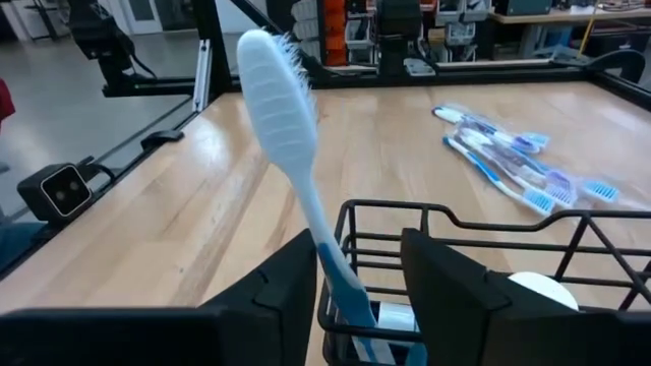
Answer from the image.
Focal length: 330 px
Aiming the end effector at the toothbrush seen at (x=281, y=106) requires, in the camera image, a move up.
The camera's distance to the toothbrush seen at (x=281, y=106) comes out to 8.3 cm.
